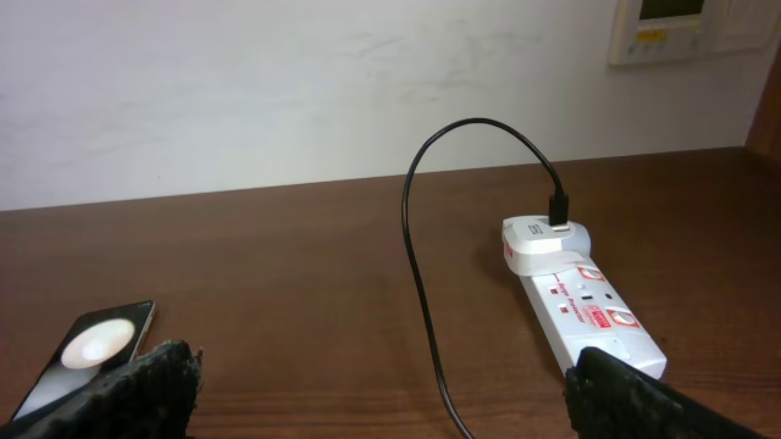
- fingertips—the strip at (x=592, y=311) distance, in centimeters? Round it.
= 26
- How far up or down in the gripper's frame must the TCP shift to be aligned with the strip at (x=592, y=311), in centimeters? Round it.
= down 12
